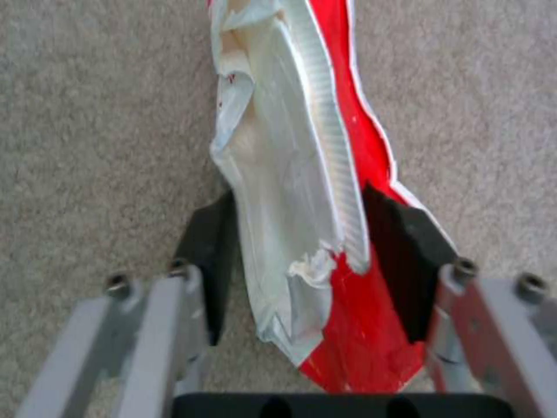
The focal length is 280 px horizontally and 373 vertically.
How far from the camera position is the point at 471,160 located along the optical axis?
6.40 inches

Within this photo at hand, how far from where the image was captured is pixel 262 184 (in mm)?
125

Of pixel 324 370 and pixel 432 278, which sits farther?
pixel 324 370

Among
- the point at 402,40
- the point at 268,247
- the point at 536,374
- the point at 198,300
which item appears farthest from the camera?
the point at 402,40

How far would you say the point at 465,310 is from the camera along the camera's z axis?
0.076 metres

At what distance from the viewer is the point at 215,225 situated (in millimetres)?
103

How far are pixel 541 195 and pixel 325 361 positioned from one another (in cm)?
14.9

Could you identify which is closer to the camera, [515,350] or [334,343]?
[515,350]

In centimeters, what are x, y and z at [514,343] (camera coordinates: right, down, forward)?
(5.1, 2.2, 6.1)

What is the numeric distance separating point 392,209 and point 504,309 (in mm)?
48

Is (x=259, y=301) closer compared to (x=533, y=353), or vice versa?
(x=533, y=353)

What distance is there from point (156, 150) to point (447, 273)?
12.8 centimetres

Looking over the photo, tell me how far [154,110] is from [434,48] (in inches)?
6.16

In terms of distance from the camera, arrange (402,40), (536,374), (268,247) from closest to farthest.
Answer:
(536,374)
(268,247)
(402,40)

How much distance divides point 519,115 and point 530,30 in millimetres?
41

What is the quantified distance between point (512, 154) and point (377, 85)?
86mm

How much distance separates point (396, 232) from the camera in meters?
0.105

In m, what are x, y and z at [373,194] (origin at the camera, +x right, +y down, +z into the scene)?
(0.041, -0.005, 0.122)

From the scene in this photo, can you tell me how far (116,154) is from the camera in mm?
137

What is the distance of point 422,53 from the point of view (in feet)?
0.530

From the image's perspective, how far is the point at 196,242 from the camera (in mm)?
96

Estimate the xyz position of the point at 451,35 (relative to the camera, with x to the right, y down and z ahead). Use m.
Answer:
(0.099, -0.075, 0.161)

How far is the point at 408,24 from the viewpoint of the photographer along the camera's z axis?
161 mm
